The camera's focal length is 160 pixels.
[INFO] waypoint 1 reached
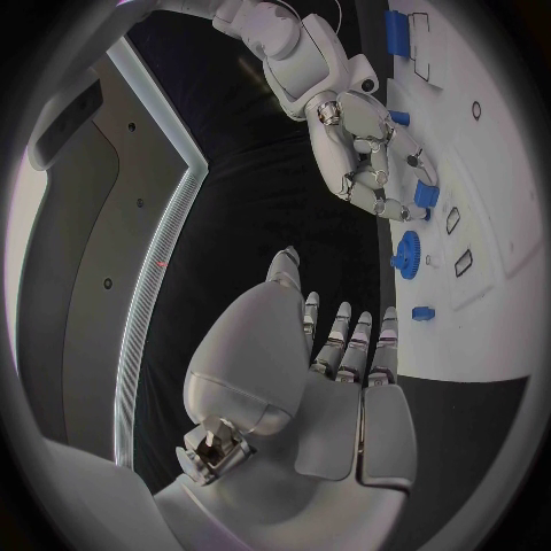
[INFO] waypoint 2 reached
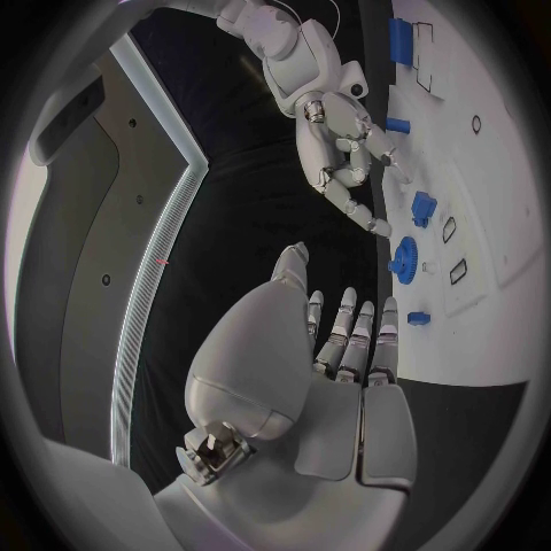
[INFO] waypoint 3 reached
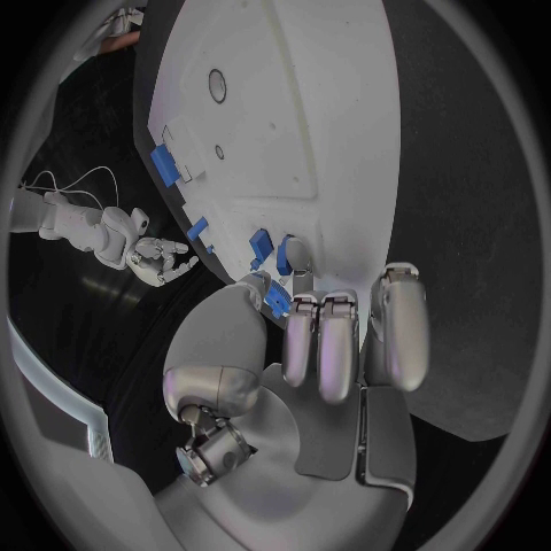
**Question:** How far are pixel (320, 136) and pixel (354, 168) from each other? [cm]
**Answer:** 2.4

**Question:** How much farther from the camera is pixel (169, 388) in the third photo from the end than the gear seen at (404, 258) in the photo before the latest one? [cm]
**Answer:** 60.6

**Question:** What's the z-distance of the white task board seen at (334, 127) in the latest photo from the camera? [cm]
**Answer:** 6.7

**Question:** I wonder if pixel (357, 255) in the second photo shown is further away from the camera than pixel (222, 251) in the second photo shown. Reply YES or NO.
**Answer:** NO

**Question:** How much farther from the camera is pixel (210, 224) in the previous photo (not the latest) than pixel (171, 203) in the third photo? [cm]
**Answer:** 73.1

